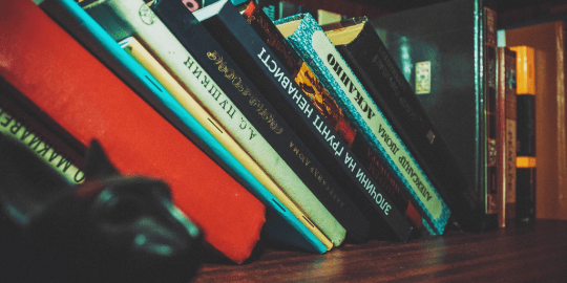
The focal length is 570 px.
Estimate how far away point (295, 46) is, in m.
0.419
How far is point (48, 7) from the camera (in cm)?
32.8
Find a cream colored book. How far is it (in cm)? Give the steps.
Pixel: (216, 131)
Opposite edges: (126, 39), (332, 246)
Size in the image = sqrt((332 - 126)**2 + (246 - 39)**2) = 292 px
True size ~ 18.9 cm
Distance from the camera = focal length * true size / size in the image = 570 * 18.9 / 292 = 36.9 cm
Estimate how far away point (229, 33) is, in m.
0.385
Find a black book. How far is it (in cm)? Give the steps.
Pixel: (404, 115)
Opposite edges: (343, 21), (480, 226)
Size in the image = sqrt((480 - 343)**2 + (226 - 21)**2) = 247 px
True size ~ 20.5 cm
Distance from the camera = focal length * true size / size in the image = 570 * 20.5 / 247 = 47.3 cm
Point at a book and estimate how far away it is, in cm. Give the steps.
Pixel: (363, 114)
Opposite edges: (292, 16), (445, 223)
Size in the image = sqrt((445 - 292)**2 + (223 - 16)**2) = 257 px
True size ~ 20.2 cm
Distance from the camera = focal length * true size / size in the image = 570 * 20.2 / 257 = 44.8 cm
